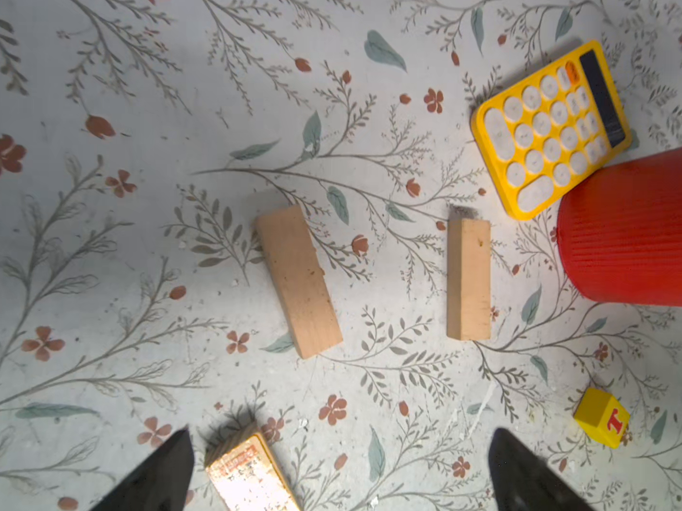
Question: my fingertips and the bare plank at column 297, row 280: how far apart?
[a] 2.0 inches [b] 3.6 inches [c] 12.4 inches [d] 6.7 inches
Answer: [b]

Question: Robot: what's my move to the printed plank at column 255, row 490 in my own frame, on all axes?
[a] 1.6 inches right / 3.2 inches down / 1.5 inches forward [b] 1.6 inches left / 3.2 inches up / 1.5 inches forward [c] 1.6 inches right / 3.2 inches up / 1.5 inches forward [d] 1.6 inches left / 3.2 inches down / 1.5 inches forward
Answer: [d]

